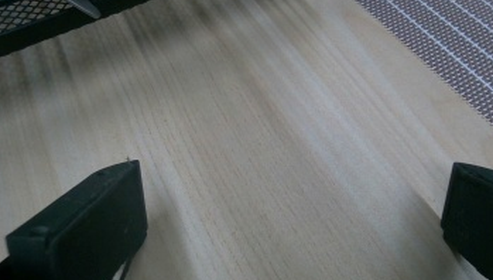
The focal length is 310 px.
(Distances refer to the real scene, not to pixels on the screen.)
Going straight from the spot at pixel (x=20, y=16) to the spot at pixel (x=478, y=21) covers 8 inches.
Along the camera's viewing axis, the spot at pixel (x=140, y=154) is 4 inches out.
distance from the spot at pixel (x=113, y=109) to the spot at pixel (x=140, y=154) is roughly 1 inch
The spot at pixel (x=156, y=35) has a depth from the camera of 6 inches.
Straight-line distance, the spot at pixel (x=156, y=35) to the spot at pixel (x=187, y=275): 4 inches.
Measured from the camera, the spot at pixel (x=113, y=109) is 5 inches away.
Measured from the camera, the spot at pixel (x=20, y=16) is 6 inches away.
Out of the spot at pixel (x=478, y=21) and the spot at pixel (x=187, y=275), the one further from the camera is the spot at pixel (x=478, y=21).
